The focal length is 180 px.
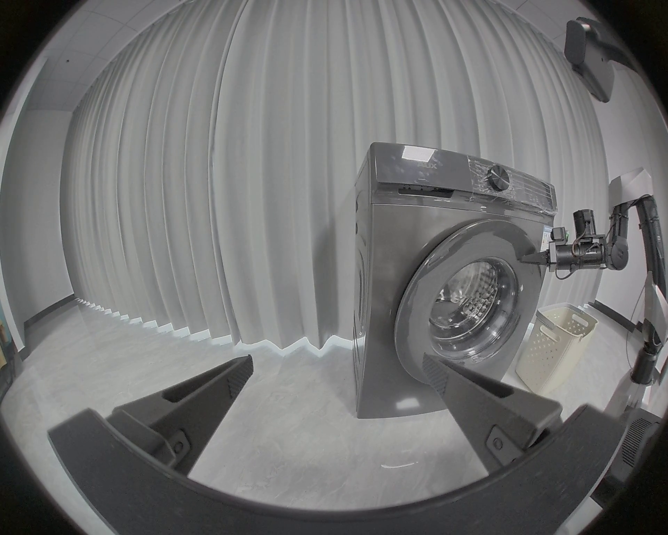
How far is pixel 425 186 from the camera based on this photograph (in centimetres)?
30.8

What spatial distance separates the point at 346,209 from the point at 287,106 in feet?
1.749

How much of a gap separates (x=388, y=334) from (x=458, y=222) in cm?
30.1

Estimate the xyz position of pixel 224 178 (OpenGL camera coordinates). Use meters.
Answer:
(-0.488, 0.399, -0.687)

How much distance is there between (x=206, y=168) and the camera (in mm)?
693

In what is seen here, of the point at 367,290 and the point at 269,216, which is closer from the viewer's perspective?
the point at 367,290

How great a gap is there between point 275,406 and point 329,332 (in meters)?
0.452

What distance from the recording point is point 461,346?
1.514 ft

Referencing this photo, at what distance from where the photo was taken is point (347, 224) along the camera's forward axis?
0.778 m

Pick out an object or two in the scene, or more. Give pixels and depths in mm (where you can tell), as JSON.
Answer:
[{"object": "pale laundry basket", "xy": [557, 344]}, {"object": "machine", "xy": [390, 279], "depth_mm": 375}]

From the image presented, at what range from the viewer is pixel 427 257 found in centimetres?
35.8

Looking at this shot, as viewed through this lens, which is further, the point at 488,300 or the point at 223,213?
the point at 223,213

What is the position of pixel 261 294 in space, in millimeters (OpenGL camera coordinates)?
(-354, -134, -856)

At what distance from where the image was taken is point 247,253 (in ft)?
2.689

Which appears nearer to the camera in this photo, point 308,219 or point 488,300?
point 488,300

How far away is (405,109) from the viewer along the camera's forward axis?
608 millimetres

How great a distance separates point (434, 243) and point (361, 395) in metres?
0.487

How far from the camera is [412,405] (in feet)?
1.640
